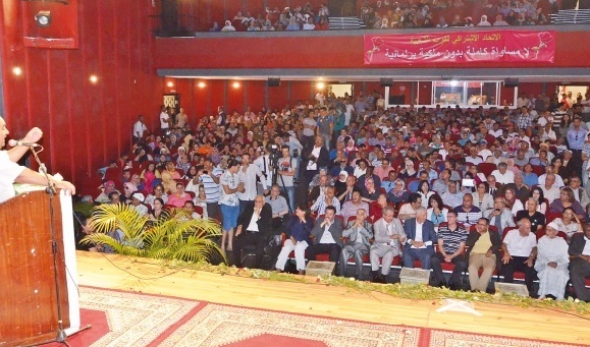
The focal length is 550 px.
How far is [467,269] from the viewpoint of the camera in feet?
22.3

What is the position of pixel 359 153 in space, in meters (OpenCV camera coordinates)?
(1.16, -0.37, 9.99)

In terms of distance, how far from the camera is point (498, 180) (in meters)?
8.79

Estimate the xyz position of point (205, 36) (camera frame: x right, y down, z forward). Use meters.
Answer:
(-2.25, -3.46, 13.85)

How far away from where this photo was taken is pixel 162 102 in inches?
569

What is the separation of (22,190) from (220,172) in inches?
202

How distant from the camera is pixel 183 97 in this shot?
16.0 m

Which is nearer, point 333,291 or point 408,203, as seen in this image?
point 333,291

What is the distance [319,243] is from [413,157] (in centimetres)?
316

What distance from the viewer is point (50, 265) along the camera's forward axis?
358 cm

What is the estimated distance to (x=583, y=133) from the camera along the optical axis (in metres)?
10.5

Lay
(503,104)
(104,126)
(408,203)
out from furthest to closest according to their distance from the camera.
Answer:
(503,104) > (104,126) > (408,203)

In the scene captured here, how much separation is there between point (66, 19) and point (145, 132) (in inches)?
198

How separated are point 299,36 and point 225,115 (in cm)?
389

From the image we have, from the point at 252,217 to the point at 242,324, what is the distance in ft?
11.3

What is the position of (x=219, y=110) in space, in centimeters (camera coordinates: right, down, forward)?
(-217, -182, 1585)

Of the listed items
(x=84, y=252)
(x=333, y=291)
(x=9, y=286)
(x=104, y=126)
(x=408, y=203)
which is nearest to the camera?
(x=9, y=286)

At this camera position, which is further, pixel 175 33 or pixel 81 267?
pixel 175 33

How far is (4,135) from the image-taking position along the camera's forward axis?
143 inches

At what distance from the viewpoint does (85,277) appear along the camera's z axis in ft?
17.4

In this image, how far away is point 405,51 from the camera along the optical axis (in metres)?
12.6

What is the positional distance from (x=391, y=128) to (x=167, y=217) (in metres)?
6.97

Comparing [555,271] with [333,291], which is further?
[555,271]
